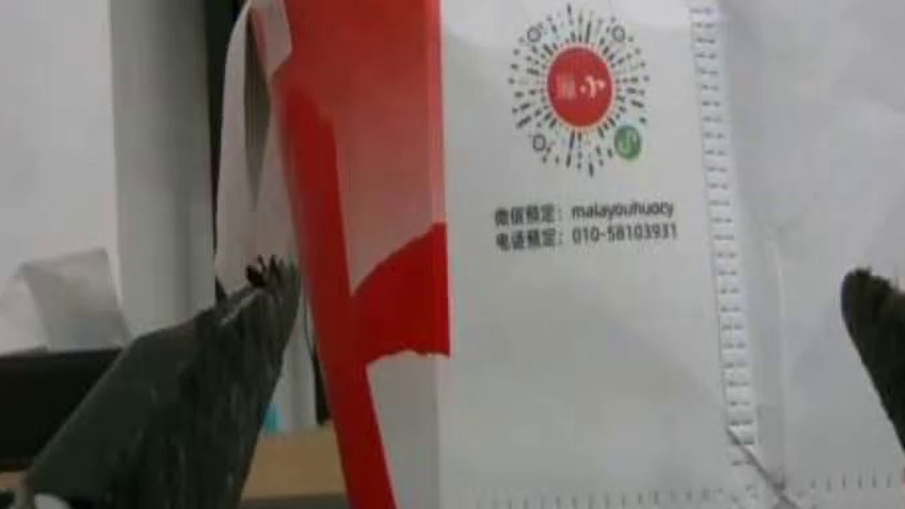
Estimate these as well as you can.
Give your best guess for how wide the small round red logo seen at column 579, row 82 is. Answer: 2.1 cm
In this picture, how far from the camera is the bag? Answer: 21.2 cm
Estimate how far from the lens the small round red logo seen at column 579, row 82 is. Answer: 21.0 cm
